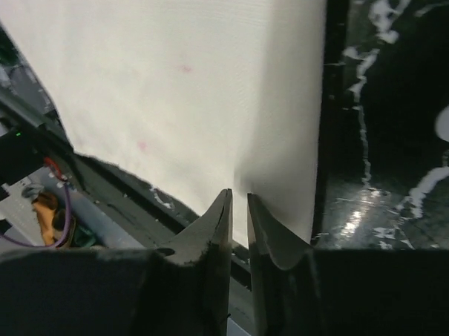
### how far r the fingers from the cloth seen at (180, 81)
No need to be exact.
6 cm

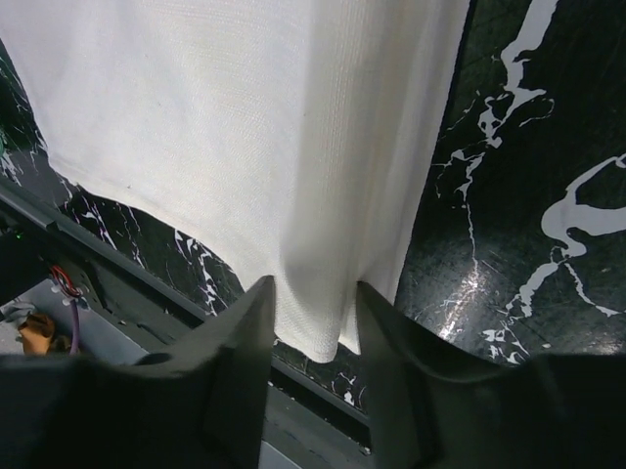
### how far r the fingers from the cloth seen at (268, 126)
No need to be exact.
6 cm

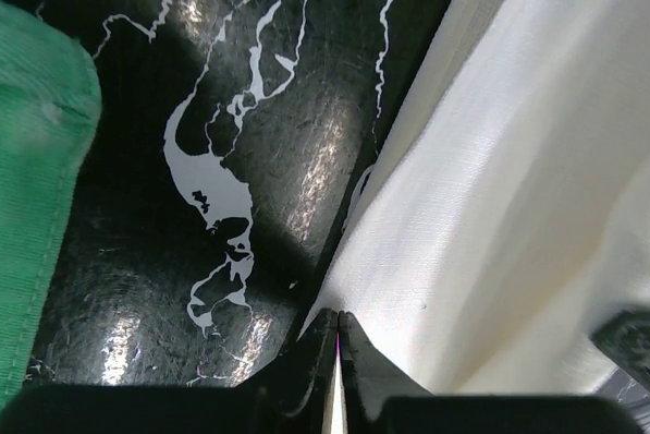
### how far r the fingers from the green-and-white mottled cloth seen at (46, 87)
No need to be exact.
11 cm

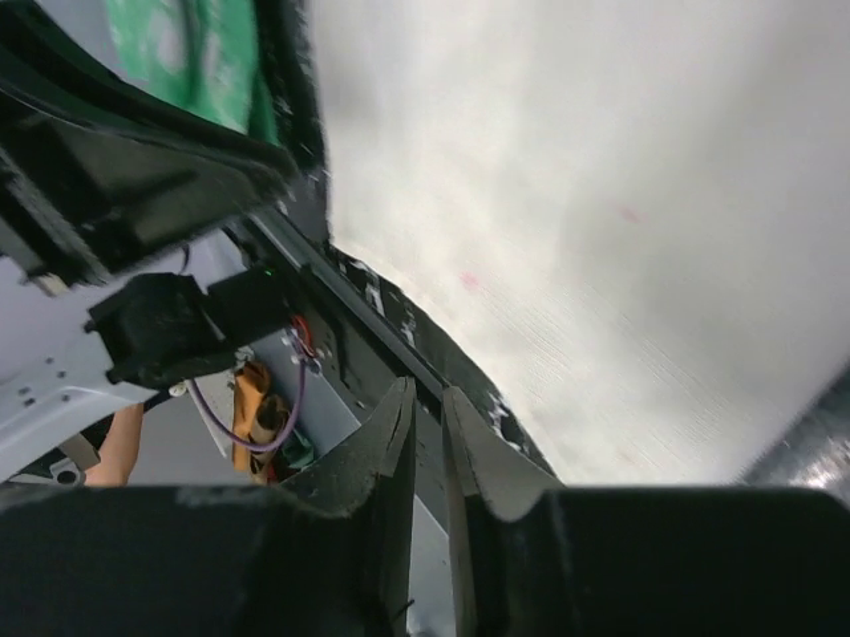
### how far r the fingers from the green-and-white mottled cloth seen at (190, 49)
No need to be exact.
32 cm

